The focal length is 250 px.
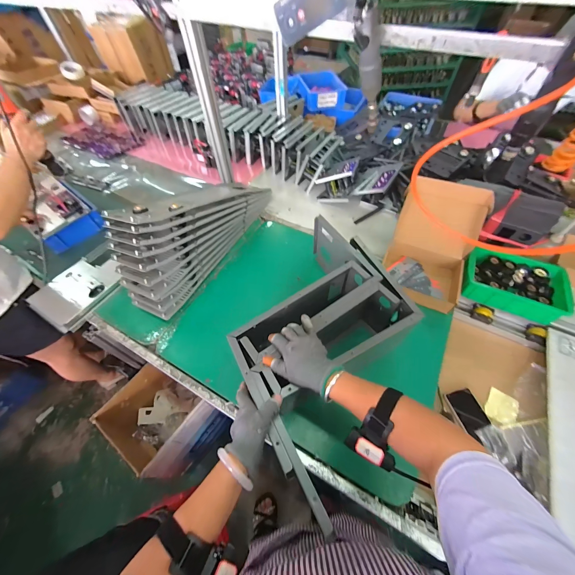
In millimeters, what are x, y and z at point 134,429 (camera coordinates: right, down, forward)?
(-600, 555, 995)

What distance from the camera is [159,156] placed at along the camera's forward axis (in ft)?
4.678

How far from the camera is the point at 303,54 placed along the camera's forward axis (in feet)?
6.298

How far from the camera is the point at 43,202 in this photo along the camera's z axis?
88.1 centimetres

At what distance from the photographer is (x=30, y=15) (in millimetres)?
1594

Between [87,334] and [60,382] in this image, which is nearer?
[87,334]

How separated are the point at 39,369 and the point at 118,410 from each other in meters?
0.741

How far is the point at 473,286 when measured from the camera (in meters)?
0.722

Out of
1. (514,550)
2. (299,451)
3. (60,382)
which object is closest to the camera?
(514,550)

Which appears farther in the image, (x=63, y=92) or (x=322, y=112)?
(x=63, y=92)

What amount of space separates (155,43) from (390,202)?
5.695ft

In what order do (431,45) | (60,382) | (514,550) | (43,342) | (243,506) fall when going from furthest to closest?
1. (60,382)
2. (243,506)
3. (43,342)
4. (431,45)
5. (514,550)

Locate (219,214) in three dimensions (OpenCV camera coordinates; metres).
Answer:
(-0.208, -0.226, 0.783)

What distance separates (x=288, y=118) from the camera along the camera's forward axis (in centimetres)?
116.3

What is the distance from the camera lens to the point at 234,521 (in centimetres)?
100.5

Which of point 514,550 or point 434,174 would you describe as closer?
point 514,550

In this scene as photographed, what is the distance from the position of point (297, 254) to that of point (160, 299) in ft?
1.470

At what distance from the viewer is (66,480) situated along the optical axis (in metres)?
1.141

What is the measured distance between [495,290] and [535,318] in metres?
0.147

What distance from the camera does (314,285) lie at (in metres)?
0.581

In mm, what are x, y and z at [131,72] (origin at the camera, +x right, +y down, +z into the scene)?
(-942, -1293, 1530)

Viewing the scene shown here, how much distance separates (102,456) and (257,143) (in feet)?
5.263

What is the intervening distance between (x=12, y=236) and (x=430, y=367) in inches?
57.55
